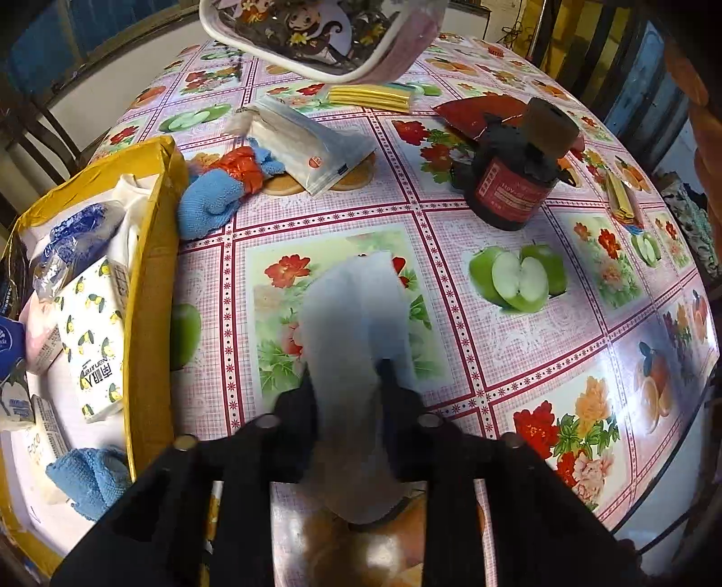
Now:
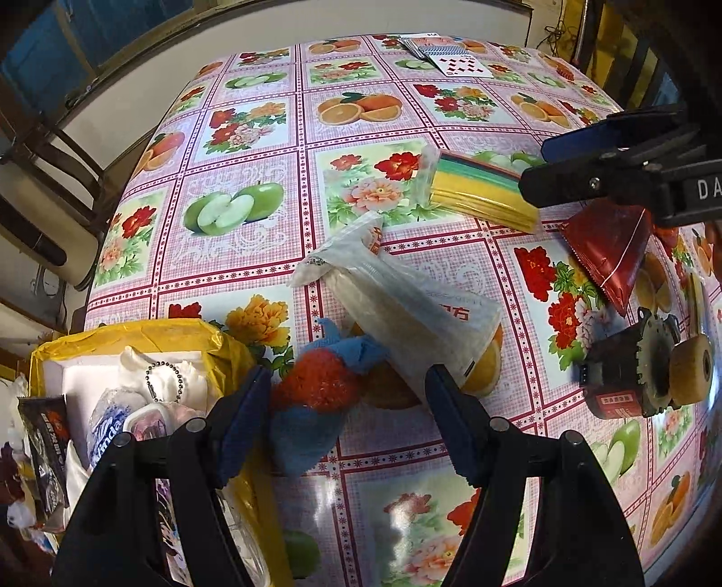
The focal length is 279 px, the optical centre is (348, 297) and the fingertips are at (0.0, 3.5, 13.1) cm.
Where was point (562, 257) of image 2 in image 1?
[438, 127]
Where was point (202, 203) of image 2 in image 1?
[173, 118]
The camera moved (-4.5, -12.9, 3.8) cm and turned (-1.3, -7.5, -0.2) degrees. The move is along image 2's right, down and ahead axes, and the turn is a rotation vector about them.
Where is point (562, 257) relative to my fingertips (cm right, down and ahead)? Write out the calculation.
Same point in image 1: (438, 127)
Lens distortion: too large to triangulate
Depth ≈ 15.5 cm
Right of the camera ≈ 15.3 cm
Down from the camera ≈ -2.9 cm
Offset = (right, down, depth) − fingertips = (15.3, -2.9, 15.5) − (0.0, 3.5, 13.1) = (15.3, -6.4, 2.4) cm
Between the fingers? no
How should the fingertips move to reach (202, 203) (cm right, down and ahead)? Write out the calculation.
Same point in image 1: (173, 118)
Lens distortion: too large to triangulate
Depth ≈ 19.8 cm
Right of the camera ≈ -12.0 cm
Down from the camera ≈ -7.7 cm
Offset = (right, down, depth) − fingertips = (-12.0, -7.7, 19.8) − (0.0, 3.5, 13.1) = (-12.0, -11.2, 6.7) cm
Between the fingers? no
